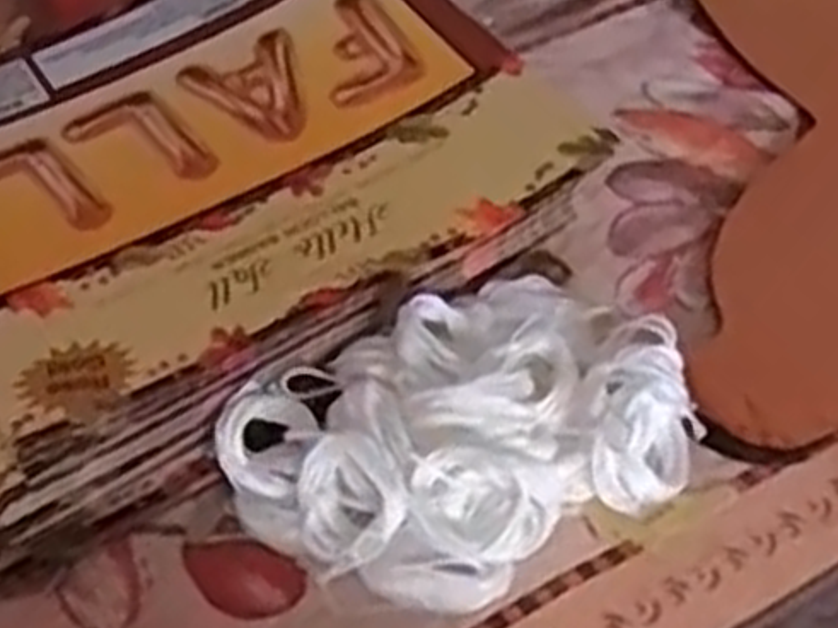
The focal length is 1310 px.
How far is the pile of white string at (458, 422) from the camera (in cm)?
35.8
